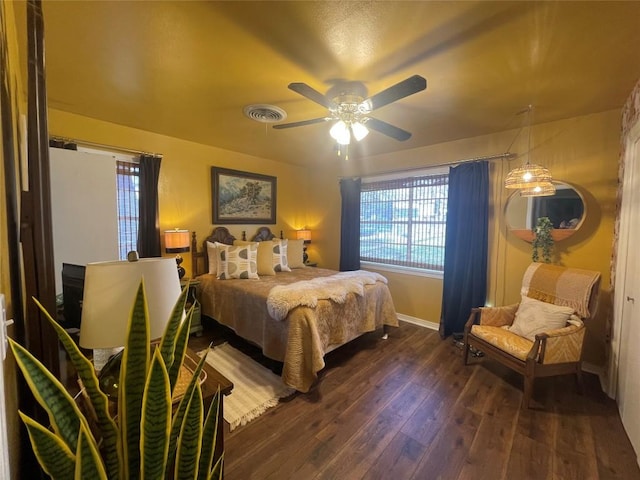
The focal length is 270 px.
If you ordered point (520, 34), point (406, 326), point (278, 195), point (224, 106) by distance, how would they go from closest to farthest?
1. point (520, 34)
2. point (224, 106)
3. point (406, 326)
4. point (278, 195)

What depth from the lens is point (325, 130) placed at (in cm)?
297

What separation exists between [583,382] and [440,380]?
1262 mm

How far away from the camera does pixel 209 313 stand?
3209 mm

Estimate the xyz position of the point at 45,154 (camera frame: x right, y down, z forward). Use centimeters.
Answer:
(-81, -25, 79)

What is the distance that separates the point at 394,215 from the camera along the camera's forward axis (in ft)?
13.2

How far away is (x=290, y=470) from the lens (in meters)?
1.55

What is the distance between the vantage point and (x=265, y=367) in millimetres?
2572

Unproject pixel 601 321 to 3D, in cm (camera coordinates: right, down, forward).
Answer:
(261, 76, 247)

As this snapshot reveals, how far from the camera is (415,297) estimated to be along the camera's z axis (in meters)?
3.76

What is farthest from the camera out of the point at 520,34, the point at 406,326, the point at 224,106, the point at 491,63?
the point at 406,326

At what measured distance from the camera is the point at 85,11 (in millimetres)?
1346

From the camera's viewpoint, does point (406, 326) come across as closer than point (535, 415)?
No

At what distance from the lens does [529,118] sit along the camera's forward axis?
2604mm

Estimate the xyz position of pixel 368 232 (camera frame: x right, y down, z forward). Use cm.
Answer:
(79, -12, 434)

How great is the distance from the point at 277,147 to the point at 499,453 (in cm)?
373

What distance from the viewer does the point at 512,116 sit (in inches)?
101

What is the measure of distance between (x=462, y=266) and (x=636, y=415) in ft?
5.73

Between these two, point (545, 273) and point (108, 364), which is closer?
point (108, 364)

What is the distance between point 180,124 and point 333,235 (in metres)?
2.77

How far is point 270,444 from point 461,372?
6.05ft

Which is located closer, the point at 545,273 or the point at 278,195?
the point at 545,273

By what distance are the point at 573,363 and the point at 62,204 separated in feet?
14.0
